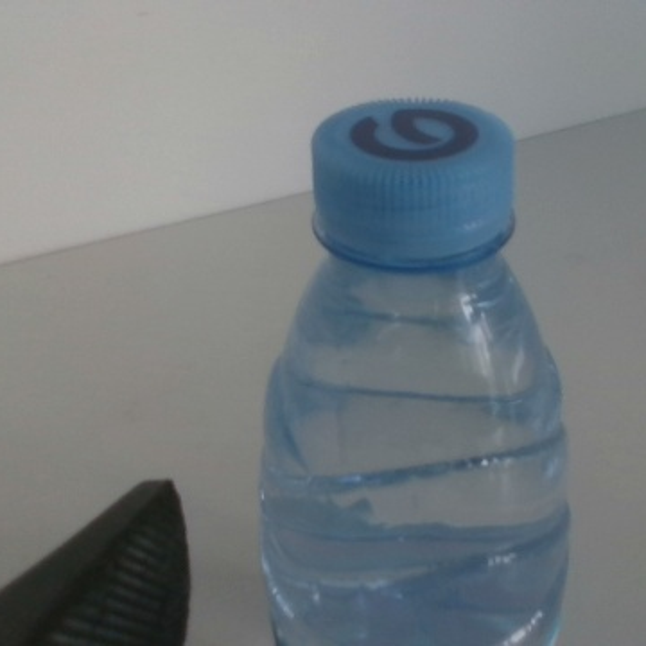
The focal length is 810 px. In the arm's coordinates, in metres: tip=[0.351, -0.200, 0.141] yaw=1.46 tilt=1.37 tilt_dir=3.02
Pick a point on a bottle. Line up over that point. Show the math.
Bottle: pixel (415, 508)
Spot straight below the gripper: below the picture
Offset right in the picture ≈ 0.004 m
Offset up in the picture ≈ 0.124 m
Picture right, in the arm's axes = (cos(yaw), sin(yaw)) = (cos(1.46), sin(1.46)) = (0.111, 0.994)
Picture up, in the arm's axes = (-sin(yaw), cos(yaw)) = (-0.994, 0.111)
Move = offset right × picture right + offset up × picture up = 0.004 × (0.111, 0.994) + 0.124 × (-0.994, 0.111) = (-0.123, 0.018) m
New position = tip + move = (0.351, -0.200) + (-0.123, 0.018) = (0.228, -0.182) m
Distance to move = √((-0.123)² + 0.018²) = 0.124 m
Lined up before the move (within 0.02 m)? 0.124 ≥ 0.02, so no
